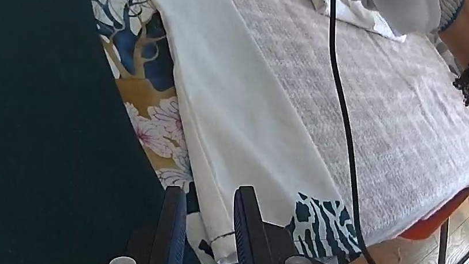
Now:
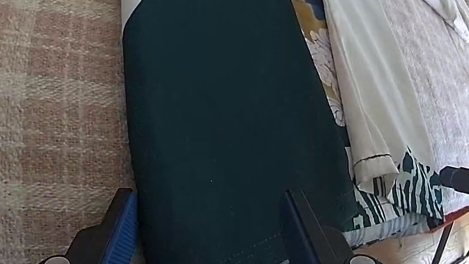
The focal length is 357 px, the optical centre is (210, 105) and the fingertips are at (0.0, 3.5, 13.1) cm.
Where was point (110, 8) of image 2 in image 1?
out of view
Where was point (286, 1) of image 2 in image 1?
[111, 88]
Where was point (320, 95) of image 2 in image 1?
[146, 172]
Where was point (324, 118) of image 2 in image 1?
[150, 195]
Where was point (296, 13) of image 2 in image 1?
[122, 97]
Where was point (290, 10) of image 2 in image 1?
[115, 95]
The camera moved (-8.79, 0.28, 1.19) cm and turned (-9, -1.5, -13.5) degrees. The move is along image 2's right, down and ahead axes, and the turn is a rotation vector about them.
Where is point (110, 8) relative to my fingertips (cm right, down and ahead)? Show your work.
Match in image 1: out of view, so can't triangulate
Depth: about 13.9 cm
Right of the camera: about -4.1 cm
Down from the camera: about -4.0 cm
From the fingertips = (right, down, depth) - fingertips = (-4.1, -4.0, 13.9) - (0.0, 3.5, 13.1) = (-4.1, -7.5, 0.8) cm
Is that point where the fingertips would close? no
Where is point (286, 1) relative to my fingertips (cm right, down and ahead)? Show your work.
Match in image 1: (111, 88)
Lens distortion: small
With the camera's turn undone = (111, 88) rotated by (9, 1.5, 13.5) degrees = (132, 10)
Parallax in x = 132 - 286 = -154 px
Pixels from centre = 132 - 210 = -78 px
Depth = (focal length * move right - pixels from centre * move ahead) / parallax = (357 * (-8.79) - (-78) * 1.19) / (-154) = (-3138.03 - (-92.82)) / (-154) = -3045.21 / (-154) = 19.8 cm
Right of the camera: about 4.4 cm
Down from the camera: about -6.0 cm
From the fingertips = (right, down, depth) - fingertips = (4.4, -6.0, 19.8) - (0.0, 3.5, 13.1) = (4.4, -9.5, 6.7) cm
Is that point where the fingertips would close? no
